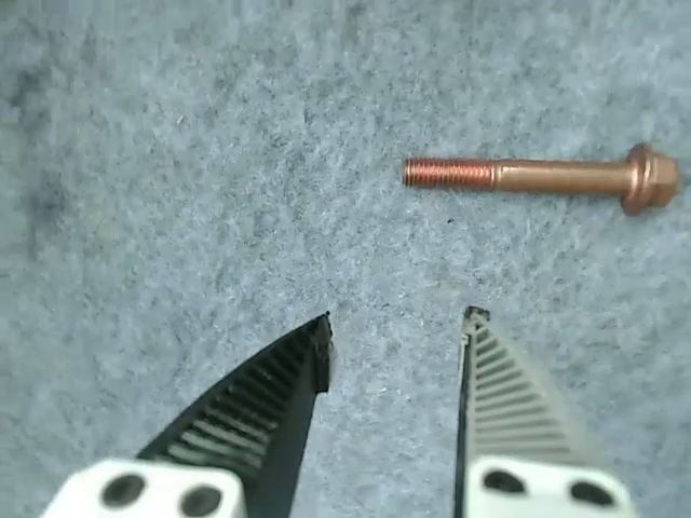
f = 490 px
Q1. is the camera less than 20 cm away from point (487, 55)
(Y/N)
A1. Y.

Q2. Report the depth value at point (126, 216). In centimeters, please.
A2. Approximately 18.2 cm.

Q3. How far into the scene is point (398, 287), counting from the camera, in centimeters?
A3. Approximately 17.2 cm.

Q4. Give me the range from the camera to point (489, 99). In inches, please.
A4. Approximately 5.7 in.

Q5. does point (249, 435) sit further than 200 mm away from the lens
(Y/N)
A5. N.

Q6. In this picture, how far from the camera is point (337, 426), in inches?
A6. Approximately 7.9 in.

